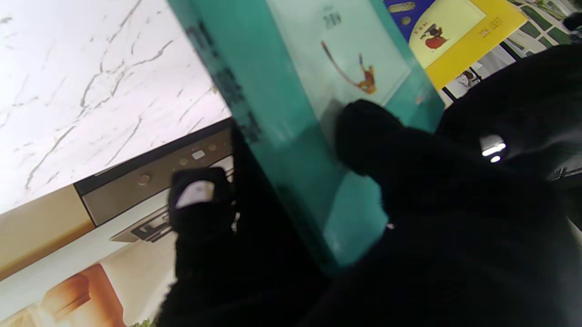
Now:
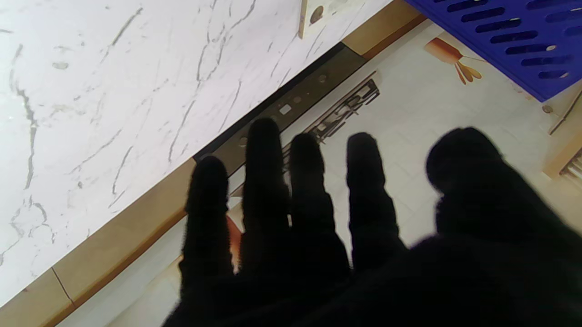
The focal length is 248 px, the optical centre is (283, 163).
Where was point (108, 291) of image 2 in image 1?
out of view
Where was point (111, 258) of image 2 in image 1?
out of view
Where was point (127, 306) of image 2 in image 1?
out of view
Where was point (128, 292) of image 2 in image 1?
out of view
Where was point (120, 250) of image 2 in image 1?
out of view
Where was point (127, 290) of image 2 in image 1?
out of view
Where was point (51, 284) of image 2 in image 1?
out of view
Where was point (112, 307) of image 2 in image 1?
out of view
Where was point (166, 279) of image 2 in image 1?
out of view
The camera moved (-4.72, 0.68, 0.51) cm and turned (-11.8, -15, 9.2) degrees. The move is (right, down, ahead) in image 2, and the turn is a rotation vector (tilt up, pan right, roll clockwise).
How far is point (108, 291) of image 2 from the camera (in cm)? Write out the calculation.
Same point in image 1: out of view, so can't triangulate
Depth by eye ≈ 48.8 cm
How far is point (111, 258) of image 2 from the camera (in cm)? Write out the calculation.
Same point in image 1: out of view, so can't triangulate
Depth by eye ≈ 50.7 cm
